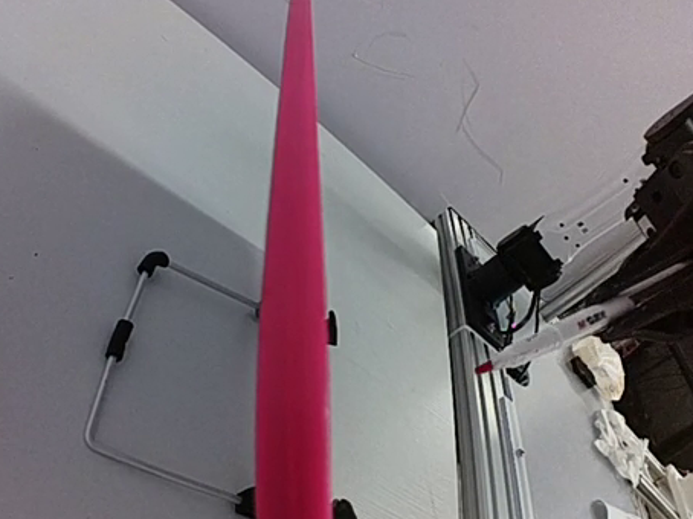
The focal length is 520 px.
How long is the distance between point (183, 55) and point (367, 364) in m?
0.44

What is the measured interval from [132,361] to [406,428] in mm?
264

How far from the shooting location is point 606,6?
672mm

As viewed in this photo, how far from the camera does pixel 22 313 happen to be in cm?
25.3

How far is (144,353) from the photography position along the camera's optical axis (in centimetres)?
30.4

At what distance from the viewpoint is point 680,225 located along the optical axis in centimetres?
19.3

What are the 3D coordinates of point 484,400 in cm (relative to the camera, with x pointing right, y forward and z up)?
(16.1, 57.6, -16.2)

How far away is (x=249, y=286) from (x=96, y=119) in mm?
198

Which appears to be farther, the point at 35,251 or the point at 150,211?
the point at 150,211

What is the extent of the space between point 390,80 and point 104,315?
61.0 centimetres

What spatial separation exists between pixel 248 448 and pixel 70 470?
12.2 centimetres

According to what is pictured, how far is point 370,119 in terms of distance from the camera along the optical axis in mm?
812

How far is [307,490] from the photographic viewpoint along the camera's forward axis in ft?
0.19

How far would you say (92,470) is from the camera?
0.758ft

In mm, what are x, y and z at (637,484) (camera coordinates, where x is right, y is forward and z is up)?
(539, 796, -407)

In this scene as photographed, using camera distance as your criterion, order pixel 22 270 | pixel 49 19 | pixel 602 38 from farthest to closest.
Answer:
1. pixel 602 38
2. pixel 49 19
3. pixel 22 270

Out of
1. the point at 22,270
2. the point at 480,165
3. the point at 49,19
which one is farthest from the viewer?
the point at 480,165

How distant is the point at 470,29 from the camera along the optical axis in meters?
0.72

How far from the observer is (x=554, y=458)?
25.00 inches

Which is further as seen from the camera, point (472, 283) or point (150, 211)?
point (472, 283)

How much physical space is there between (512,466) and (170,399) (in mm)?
399

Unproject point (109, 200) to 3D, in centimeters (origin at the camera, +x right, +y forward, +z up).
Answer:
(-17.7, 36.0, 4.4)

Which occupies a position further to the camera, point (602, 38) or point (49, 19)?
point (602, 38)
